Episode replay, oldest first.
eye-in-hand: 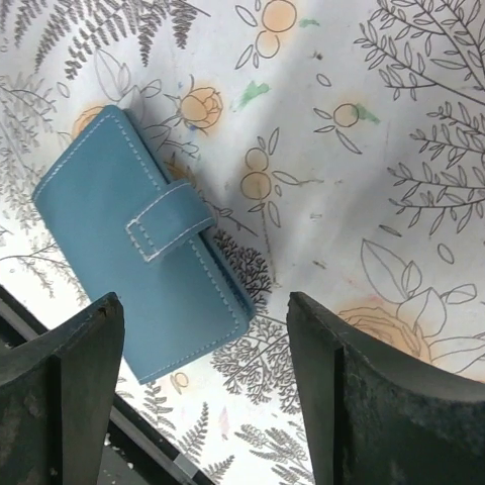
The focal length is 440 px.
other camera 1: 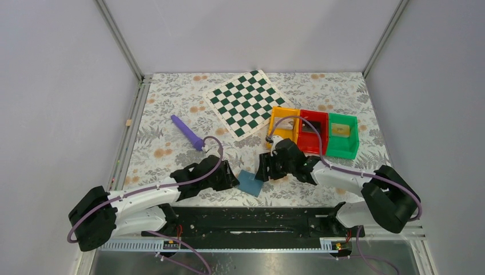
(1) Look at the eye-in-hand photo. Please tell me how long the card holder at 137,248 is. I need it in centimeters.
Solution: 10.9
